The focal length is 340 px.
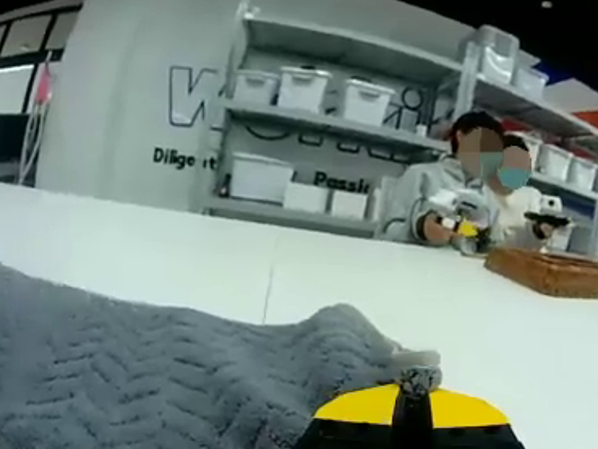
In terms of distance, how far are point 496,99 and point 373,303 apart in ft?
8.245

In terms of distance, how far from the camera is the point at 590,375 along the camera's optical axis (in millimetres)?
193

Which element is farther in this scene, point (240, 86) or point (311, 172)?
point (311, 172)

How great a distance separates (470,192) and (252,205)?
4.125 feet

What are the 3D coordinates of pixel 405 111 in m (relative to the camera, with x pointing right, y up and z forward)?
(0.813, 0.913, 2.532)

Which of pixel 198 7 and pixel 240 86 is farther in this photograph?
pixel 198 7

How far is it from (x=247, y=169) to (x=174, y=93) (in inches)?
39.28

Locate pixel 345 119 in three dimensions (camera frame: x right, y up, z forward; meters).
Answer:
(0.249, 0.602, 1.893)

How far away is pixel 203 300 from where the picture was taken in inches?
12.33

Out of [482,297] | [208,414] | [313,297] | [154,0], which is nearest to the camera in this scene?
[208,414]

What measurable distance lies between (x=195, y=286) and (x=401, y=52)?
80.89 inches

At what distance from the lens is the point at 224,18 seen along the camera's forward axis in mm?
2387

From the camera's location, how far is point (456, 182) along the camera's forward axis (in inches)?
48.06

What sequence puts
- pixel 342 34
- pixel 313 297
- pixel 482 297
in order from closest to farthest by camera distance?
pixel 313 297 → pixel 482 297 → pixel 342 34

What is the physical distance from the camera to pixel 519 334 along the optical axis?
0.297 m

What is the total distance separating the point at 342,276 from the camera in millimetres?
483

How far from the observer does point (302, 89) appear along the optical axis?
1856 mm

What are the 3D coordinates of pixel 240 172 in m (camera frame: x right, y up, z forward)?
(-0.378, 0.320, 2.142)

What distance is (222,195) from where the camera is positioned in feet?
7.039

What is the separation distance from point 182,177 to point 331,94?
4.219ft

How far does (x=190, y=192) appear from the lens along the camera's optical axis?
2546mm

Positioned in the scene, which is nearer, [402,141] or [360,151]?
[402,141]

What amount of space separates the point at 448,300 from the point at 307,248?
0.313 metres
